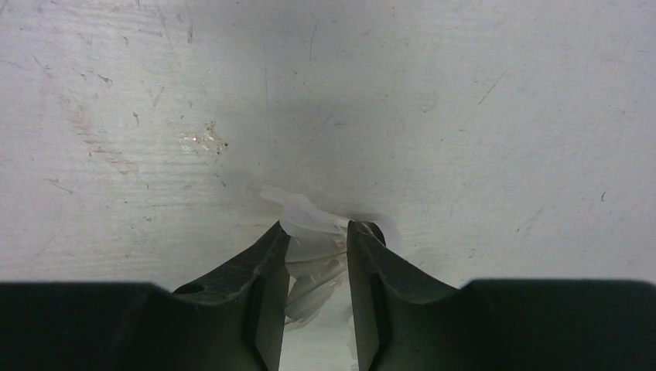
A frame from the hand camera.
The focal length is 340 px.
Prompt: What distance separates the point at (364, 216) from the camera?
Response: Around 18.8 cm.

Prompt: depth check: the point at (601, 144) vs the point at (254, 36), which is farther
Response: The point at (601, 144), I'd say.

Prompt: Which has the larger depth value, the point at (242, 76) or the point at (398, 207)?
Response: Farther: the point at (398, 207)

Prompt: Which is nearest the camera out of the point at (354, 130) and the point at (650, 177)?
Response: The point at (354, 130) is nearer.

